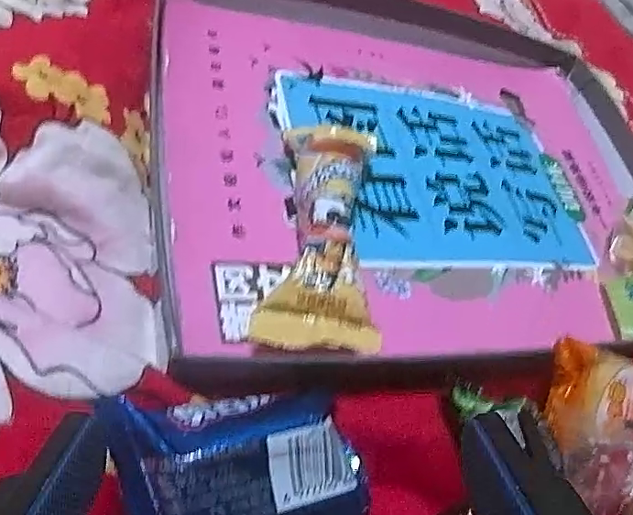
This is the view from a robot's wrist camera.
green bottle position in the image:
Green bottle not found.
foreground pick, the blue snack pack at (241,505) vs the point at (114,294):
blue snack pack at (241,505)
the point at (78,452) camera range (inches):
3.8
